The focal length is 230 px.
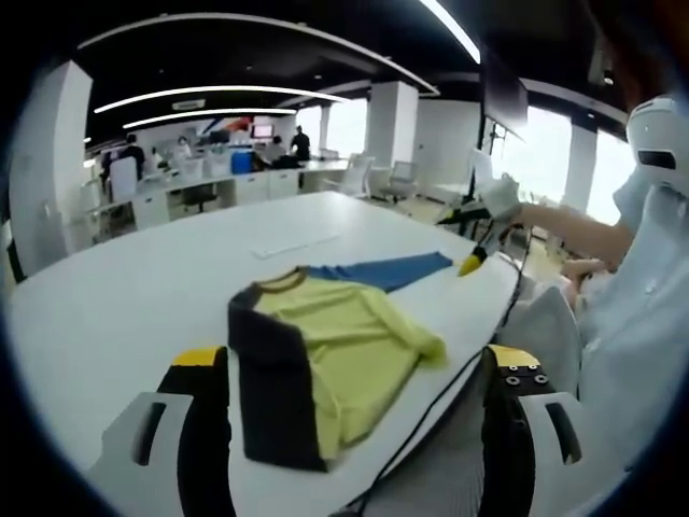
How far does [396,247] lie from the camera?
2.473ft

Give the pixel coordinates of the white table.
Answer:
(118, 292)

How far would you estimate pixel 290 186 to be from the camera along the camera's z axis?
8.484ft

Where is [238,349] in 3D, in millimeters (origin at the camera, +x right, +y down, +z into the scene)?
(-186, 158, 312)

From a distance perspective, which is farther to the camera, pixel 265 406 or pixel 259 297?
pixel 259 297

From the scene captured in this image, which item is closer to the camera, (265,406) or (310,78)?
(265,406)

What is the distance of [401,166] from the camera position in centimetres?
385.2

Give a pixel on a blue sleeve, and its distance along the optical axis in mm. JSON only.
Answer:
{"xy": [399, 269], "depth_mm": 612}

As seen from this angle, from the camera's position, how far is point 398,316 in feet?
1.347

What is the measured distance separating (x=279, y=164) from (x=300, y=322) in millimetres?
2695

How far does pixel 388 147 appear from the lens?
422.0 centimetres

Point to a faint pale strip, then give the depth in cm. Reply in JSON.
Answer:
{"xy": [296, 246], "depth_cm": 69.9}

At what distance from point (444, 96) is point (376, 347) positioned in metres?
5.621

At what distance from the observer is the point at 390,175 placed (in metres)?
3.900

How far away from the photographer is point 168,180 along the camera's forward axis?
1.815 metres

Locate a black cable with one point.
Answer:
(432, 404)

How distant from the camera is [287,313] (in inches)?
16.08

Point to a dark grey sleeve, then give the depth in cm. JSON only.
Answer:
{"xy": [268, 377], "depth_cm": 27.7}

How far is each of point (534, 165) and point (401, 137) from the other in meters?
2.742

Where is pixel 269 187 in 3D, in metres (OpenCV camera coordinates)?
(-0.954, -0.730, 2.413)

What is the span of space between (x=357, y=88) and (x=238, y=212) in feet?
18.014

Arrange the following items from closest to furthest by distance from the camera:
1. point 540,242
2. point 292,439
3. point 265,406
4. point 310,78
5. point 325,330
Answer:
1. point 292,439
2. point 265,406
3. point 325,330
4. point 540,242
5. point 310,78
